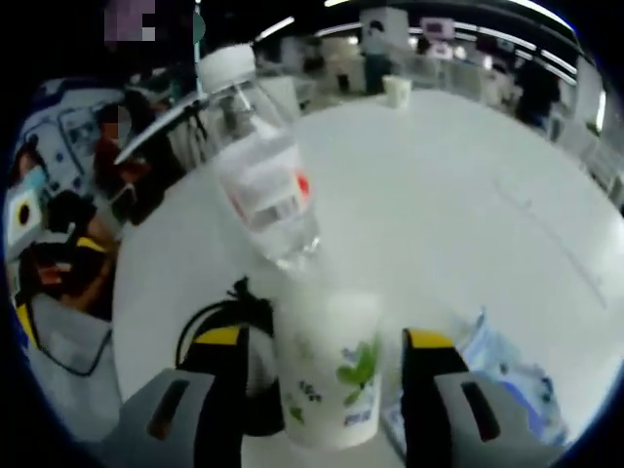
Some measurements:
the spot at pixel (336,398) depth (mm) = 71
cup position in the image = (327,366)
